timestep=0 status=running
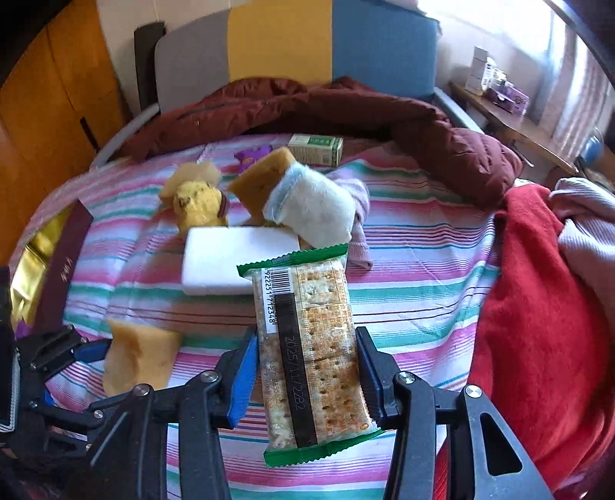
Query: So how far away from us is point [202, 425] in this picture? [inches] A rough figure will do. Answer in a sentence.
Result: The range from the camera to point [202, 425] is 2in.
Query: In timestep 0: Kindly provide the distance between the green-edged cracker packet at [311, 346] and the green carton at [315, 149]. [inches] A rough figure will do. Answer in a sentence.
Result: The Euclidean distance from the green-edged cracker packet at [311, 346] to the green carton at [315, 149] measures 10in.
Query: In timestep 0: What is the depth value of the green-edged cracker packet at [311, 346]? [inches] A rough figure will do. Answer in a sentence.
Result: Along the camera's viewing axis, the green-edged cracker packet at [311, 346] is 4in out.
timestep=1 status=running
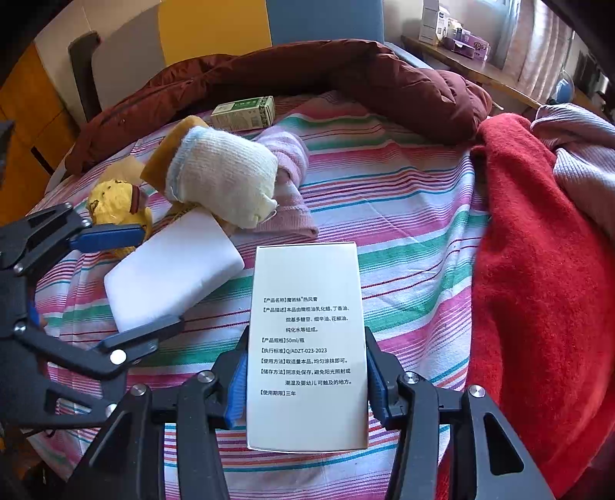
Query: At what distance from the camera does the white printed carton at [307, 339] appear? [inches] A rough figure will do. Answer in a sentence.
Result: In camera coordinates, the white printed carton at [307, 339] has a depth of 4in.
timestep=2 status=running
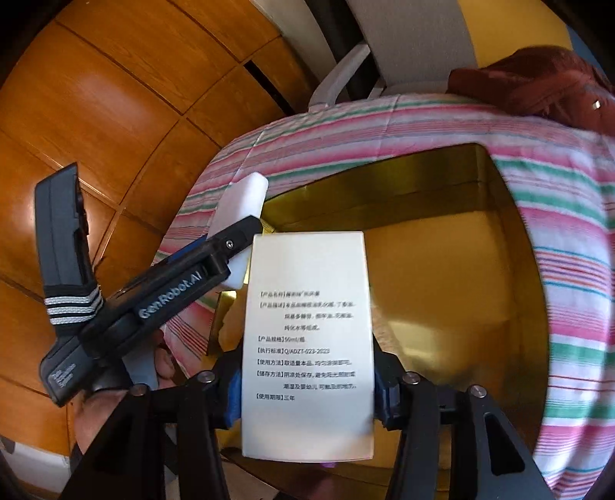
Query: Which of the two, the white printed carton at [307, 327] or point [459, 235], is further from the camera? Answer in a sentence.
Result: Measured from the camera, the farther of the white printed carton at [307, 327] and point [459, 235] is point [459, 235].
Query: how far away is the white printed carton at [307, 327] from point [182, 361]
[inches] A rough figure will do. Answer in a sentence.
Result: The white printed carton at [307, 327] lies at a distance from point [182, 361] of about 13in.
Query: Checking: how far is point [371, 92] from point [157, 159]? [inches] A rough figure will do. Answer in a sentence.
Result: Point [157, 159] lies at a distance from point [371, 92] of about 32in.
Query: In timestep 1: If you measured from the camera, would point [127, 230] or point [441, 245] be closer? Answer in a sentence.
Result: Measured from the camera, the closer of point [127, 230] and point [441, 245] is point [127, 230].
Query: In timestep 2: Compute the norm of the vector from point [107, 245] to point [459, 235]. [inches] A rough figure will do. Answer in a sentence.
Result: Point [459, 235] lies at a distance from point [107, 245] of about 33in.
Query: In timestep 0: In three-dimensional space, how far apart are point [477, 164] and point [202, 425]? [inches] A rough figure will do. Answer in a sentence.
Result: Measured point to point, point [477, 164] and point [202, 425] are 13in apart.
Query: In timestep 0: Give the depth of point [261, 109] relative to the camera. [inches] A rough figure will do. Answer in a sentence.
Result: Point [261, 109] appears at a camera distance of 13in.
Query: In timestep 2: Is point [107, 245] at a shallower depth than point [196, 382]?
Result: nope
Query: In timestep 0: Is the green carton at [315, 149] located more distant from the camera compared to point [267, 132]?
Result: nope
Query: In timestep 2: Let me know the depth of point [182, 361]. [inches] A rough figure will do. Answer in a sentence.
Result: The distance from the camera to point [182, 361] is 13in.
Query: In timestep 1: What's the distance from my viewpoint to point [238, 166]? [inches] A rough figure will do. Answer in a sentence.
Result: In camera coordinates, point [238, 166] has a depth of 5in.
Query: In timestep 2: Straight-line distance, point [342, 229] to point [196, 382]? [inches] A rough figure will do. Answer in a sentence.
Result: The distance of point [342, 229] from point [196, 382] is about 8in.
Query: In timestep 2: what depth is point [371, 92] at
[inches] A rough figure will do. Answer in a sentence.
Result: In camera coordinates, point [371, 92] has a depth of 28in.
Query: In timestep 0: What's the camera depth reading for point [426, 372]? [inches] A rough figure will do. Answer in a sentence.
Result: Relative to the camera, point [426, 372] sits at a depth of 7in.
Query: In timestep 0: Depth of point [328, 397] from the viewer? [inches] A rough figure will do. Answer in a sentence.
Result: The camera sees point [328, 397] at a depth of 4in.
